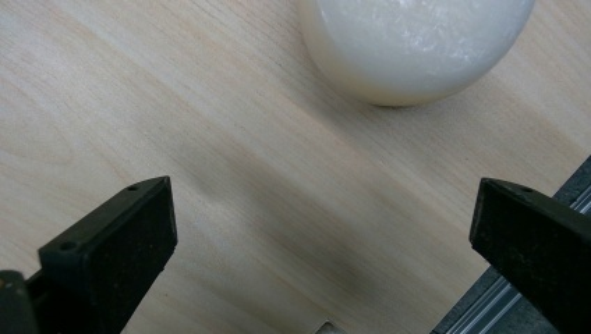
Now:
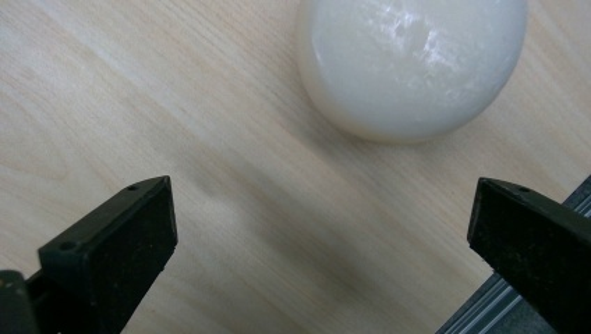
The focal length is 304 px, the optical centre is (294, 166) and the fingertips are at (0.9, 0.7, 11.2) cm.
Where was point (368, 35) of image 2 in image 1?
out of view
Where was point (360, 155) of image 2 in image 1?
[369, 124]
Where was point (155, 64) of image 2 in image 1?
[155, 41]
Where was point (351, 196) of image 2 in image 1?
[363, 168]
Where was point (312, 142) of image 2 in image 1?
[320, 113]
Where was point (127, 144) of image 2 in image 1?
[131, 124]
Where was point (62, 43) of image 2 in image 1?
[60, 24]
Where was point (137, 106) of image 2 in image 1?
[139, 85]
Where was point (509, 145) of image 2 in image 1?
[523, 106]
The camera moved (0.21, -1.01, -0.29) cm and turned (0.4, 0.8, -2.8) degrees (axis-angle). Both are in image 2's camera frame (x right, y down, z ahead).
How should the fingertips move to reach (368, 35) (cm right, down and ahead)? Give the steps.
In image 1: out of view, so can't triangulate
Depth ≈ 8.5 cm
Right of the camera = (x − centre x) × depth / focal length = (368 − 294) × 8.5 / 304 = 2.1 cm
Down from the camera = (y − centre y) × depth / focal length = (35 − 166) × 8.5 / 304 = -3.7 cm
From the fingertips = (right, down, depth) − fingertips = (2.1, -3.7, 8.5) − (0.9, 0.7, 11.2) = (1.2, -4.4, -2.7) cm
If I closed now, would that point be between the fingertips? no
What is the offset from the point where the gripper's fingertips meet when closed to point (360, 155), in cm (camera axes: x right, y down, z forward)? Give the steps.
In image 1: (369, 124)
Lens distortion: small
With the camera's turn undone = (369, 124) rotated by (-0.4, -0.8, 2.8) degrees = (366, 130)
Shift in y = 130 − 155 = -25 px
Pixels from centre = 130 − 166 = -36 px
Depth = (focal length × move down − pixels from centre × move ahead) / shift = (304 × (-1.01) − (-36) × (-0.29)) / (-25) = (-307.04 − 10.44) / (-25) = -317.48 / (-25) = 12.7 cm
Right of the camera = (x − centre x) × depth / focal length = (360 − 294) × 12.7 / 304 = 2.8 cm
Down from the camera = (y − centre y) × depth / focal length = (155 − 166) × 12.7 / 304 = -0.5 cm
From the fingertips = (right, down, depth) − fingertips = (2.8, -0.5, 12.7) − (0.9, 0.7, 11.2) = (1.9, -1.2, 1.5) cm
If I closed now, would that point be between the fingertips? no
